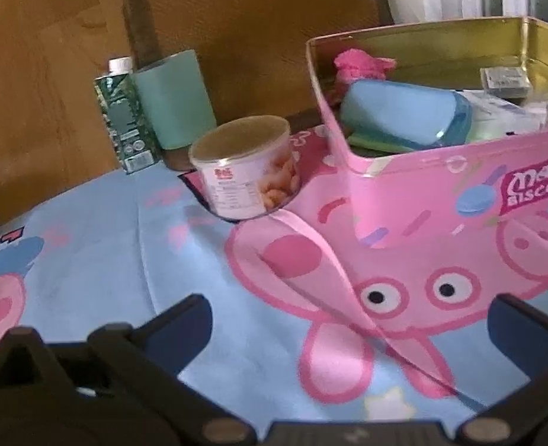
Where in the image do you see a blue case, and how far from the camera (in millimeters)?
(399, 114), 345 millimeters

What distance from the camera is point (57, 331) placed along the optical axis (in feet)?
0.993

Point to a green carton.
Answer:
(123, 123)

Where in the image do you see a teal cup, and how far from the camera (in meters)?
(173, 99), 0.491 meters

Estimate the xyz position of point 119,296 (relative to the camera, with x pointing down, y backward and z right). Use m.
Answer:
(0.056, -0.319, -0.118)

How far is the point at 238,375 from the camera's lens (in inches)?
9.41

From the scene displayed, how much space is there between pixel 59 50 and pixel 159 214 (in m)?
0.276

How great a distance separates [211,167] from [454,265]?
193 millimetres

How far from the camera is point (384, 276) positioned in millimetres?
272

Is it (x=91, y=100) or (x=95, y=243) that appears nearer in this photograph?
(x=95, y=243)

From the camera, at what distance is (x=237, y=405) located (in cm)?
22.3

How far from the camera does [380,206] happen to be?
0.890 feet

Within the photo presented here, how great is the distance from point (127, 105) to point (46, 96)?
129mm

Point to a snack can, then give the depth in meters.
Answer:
(247, 168), 0.335 meters

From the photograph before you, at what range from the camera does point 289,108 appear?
602 millimetres

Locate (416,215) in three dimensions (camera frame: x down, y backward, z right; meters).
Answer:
(-0.004, -0.275, 0.091)

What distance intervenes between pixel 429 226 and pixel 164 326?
0.707 ft

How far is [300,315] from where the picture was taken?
0.847ft

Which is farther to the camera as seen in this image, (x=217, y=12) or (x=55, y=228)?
(x=217, y=12)

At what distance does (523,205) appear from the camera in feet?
0.896

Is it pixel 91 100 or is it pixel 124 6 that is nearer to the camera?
pixel 124 6

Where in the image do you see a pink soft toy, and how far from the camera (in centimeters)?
[363,67], 43.7 centimeters
